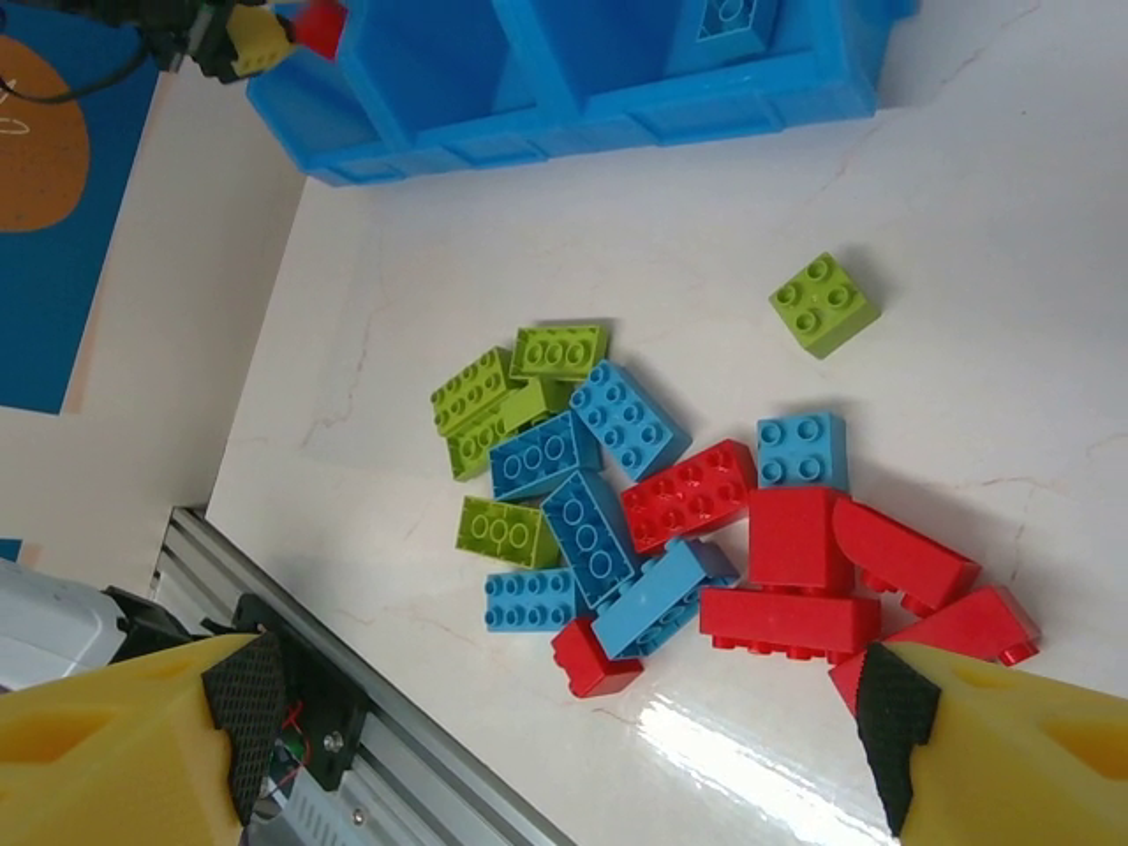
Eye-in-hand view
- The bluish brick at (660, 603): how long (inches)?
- 2.6 in.
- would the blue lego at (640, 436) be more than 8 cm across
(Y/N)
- N.
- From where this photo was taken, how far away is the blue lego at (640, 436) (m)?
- 0.335 m.
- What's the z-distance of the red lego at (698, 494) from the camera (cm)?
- 31.4 cm.
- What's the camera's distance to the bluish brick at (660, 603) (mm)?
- 302 mm.
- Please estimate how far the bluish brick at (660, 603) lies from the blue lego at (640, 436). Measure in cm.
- 8.0 cm.
